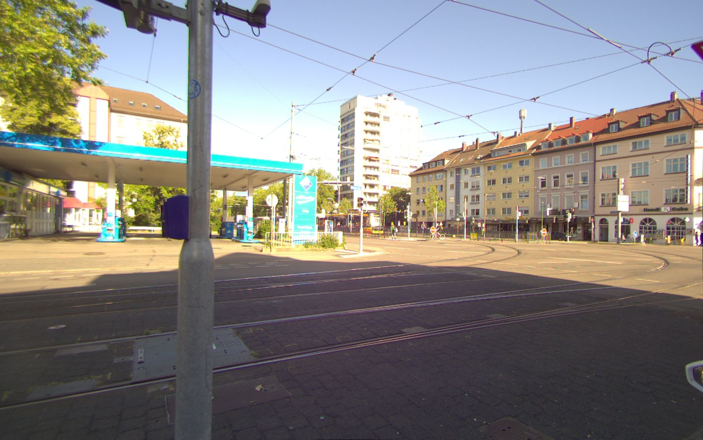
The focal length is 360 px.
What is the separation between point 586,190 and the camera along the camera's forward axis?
55.7m

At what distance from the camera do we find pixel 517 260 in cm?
1390

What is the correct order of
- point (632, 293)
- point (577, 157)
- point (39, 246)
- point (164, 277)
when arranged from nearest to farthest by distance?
point (632, 293) → point (164, 277) → point (39, 246) → point (577, 157)

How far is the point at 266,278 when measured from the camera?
28.3ft

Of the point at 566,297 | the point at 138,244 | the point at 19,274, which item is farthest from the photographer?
the point at 138,244

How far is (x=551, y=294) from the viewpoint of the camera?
716 centimetres

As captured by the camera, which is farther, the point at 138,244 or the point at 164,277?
the point at 138,244

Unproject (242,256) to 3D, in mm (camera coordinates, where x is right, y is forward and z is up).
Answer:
(-4691, 15181, -1351)

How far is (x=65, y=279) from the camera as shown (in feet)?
27.8

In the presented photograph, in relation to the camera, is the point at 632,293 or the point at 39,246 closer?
the point at 632,293

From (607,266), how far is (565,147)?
53997 millimetres

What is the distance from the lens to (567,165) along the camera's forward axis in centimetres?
5811

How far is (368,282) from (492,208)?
222ft

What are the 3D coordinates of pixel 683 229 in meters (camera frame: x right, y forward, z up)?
(41.61, 45.62, -0.81)

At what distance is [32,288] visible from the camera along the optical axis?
7.13 m

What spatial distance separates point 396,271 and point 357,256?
5.97 meters

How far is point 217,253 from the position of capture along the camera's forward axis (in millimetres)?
15552

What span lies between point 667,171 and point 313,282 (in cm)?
5763

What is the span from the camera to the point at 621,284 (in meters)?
8.68

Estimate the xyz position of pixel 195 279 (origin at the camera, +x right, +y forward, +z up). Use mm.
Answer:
(-3695, 8409, -1274)

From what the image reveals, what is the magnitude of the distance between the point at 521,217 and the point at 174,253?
60.9 m

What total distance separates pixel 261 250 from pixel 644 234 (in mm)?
53953
